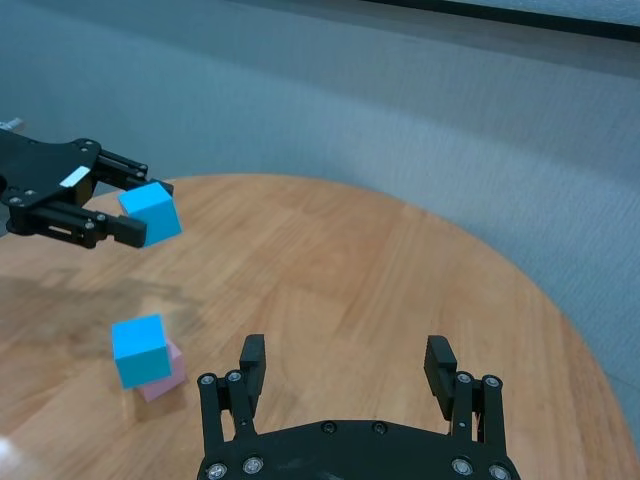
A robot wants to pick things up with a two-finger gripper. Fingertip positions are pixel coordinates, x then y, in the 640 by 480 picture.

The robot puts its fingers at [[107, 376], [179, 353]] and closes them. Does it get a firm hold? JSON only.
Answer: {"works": true}

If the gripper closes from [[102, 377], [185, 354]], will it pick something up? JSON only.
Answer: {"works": true}

